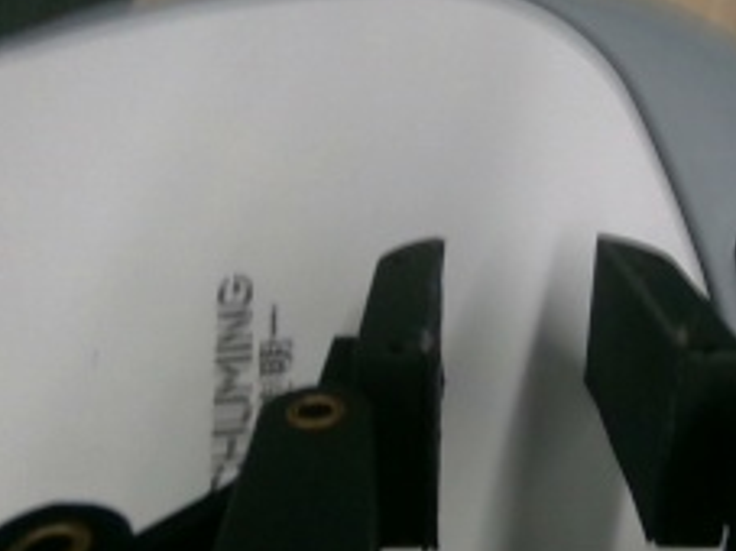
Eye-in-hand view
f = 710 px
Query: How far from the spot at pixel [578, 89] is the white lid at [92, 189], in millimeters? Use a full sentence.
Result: The distance of the white lid at [92, 189] from the spot at pixel [578, 89] is about 93 millimeters.
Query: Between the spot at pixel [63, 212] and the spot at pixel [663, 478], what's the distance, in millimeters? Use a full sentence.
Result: In the real scene, the spot at pixel [63, 212] and the spot at pixel [663, 478] are separated by 108 millimeters, point to point.
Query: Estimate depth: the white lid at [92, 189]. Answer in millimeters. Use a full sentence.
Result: The distance between the camera and the white lid at [92, 189] comes out to 134 millimeters.
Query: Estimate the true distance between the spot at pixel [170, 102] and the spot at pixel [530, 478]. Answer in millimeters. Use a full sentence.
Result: Between the spot at pixel [170, 102] and the spot at pixel [530, 478], the distance is 102 millimeters.
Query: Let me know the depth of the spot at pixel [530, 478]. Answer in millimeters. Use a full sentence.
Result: Seen from the camera, the spot at pixel [530, 478] lies at a depth of 93 millimeters.
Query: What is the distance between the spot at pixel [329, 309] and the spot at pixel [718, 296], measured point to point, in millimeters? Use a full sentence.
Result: The estimated distance from the spot at pixel [718, 296] to the spot at pixel [329, 309] is 64 millimeters.
